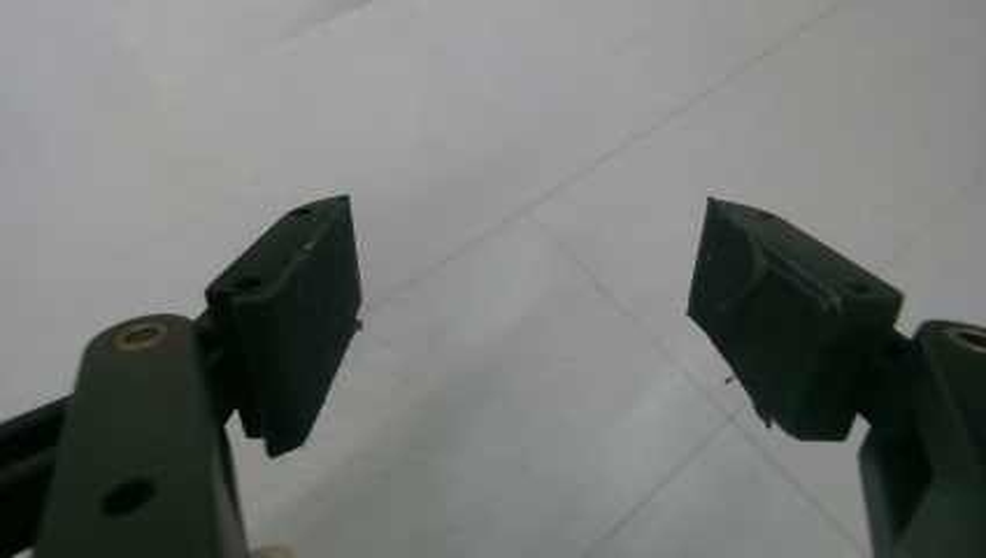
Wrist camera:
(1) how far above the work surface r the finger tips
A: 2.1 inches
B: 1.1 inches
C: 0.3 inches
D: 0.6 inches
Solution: A
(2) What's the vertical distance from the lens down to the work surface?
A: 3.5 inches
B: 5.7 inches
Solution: B
